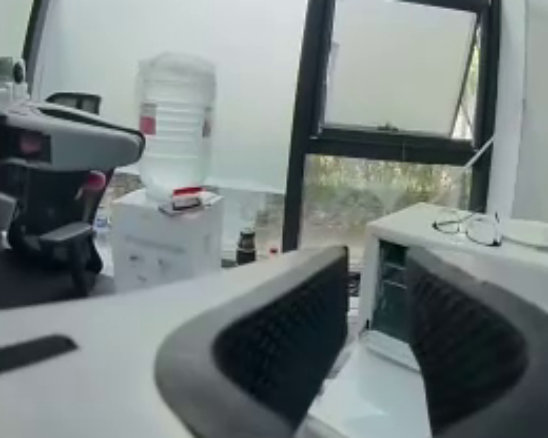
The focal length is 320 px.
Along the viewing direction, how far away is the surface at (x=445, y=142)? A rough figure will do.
1.35 meters, roughly.
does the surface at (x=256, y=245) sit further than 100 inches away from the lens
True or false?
false
